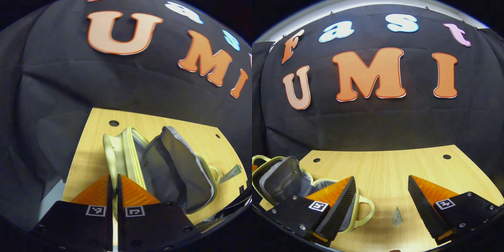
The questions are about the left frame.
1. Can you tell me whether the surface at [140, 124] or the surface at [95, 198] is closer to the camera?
The surface at [95, 198]
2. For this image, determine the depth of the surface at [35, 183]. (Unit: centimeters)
57.3 cm
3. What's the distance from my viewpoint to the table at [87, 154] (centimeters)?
37.3 cm
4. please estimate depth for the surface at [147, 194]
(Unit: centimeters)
8.8 cm
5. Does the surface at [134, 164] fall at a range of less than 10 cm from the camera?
No
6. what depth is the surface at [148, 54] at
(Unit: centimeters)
41.5 cm
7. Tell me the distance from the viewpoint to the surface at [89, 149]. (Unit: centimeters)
39.7 cm
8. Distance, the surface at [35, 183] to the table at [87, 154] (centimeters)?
75.7 cm
